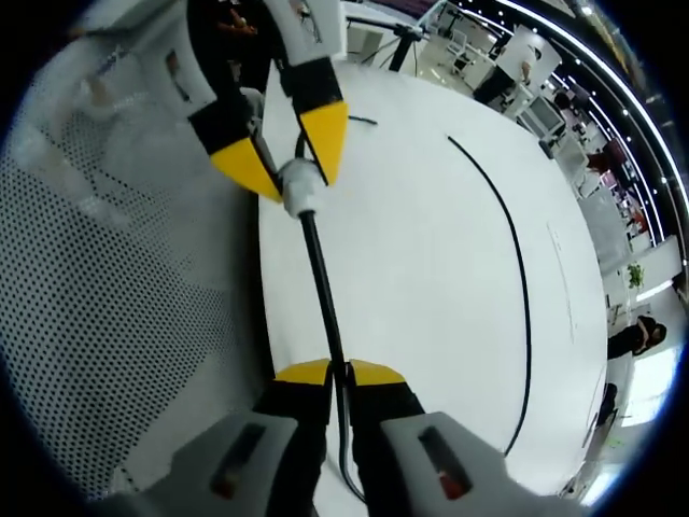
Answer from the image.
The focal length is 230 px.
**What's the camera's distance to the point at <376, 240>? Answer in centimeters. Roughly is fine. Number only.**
23

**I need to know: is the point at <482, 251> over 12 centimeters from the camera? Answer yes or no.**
Yes

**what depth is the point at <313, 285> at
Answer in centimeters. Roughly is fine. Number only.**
20

